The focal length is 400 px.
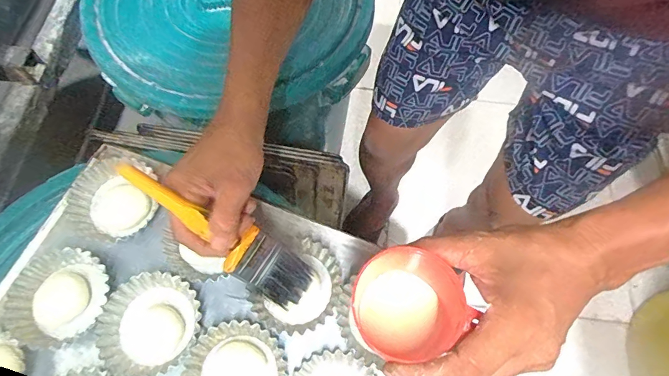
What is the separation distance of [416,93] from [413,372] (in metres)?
0.376

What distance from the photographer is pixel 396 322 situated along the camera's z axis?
0.318m

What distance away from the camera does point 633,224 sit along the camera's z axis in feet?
0.809

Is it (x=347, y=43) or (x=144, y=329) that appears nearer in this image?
(x=144, y=329)

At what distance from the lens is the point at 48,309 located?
413 mm

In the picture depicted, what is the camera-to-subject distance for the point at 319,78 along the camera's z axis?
559 millimetres

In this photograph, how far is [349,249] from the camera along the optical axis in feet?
1.477

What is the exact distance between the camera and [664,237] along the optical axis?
240 mm

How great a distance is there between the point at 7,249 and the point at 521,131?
633 millimetres

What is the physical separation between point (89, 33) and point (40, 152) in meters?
0.202

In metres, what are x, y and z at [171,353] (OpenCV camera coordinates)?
(-0.167, 0.170, 0.407)

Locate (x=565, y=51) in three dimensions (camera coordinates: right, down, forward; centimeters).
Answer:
(23.1, -13.7, 39.8)

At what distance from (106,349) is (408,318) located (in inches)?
11.89

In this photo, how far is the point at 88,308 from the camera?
426 mm

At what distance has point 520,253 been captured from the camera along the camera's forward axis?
25.3 centimetres

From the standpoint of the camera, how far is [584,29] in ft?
1.272

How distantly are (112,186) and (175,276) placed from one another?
14.4 centimetres

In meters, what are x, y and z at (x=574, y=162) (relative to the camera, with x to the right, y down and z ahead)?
(0.277, -0.030, 0.461)

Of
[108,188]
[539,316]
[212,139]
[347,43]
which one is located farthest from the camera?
[347,43]

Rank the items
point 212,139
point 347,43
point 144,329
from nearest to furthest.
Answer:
point 212,139 < point 144,329 < point 347,43

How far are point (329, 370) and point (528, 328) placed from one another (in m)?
0.238

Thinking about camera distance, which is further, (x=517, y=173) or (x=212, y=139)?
(x=517, y=173)

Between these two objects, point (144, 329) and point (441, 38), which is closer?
point (144, 329)
